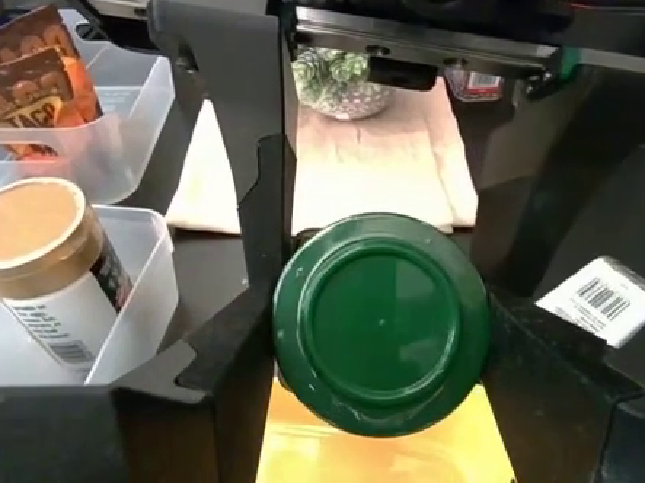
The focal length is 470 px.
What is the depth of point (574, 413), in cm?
6.7
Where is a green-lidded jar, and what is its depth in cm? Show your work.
Position in the image: (380, 322)
Edges: (381, 213), (381, 437)
Span in the image = 437 - 213 = 224 px
Physical span ≈ 4.4 cm
Distance from the camera = focal length · physical span / span in the image = 470 · 4.4 / 224 = 9.2 cm
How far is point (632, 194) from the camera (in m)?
0.379
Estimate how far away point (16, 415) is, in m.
0.035
